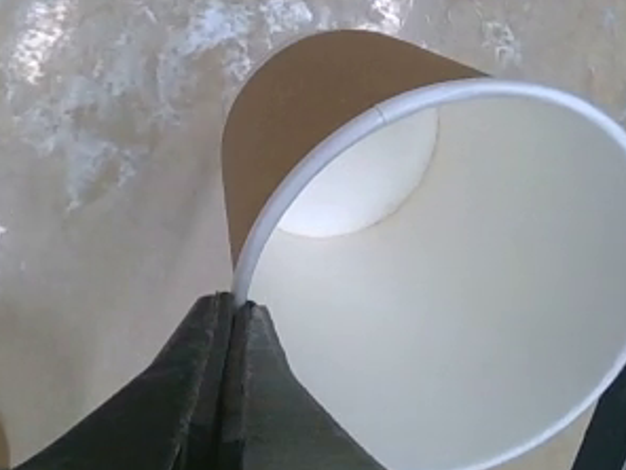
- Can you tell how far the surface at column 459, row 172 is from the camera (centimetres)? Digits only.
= 21.3
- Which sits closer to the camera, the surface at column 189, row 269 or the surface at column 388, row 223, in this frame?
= surface at column 388, row 223
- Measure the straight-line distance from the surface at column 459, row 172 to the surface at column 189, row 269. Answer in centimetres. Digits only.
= 17.1
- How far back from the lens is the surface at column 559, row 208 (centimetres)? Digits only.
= 18.3
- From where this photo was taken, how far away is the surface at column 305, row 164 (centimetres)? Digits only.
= 13.7
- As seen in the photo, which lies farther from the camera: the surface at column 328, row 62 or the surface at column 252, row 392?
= surface at column 328, row 62
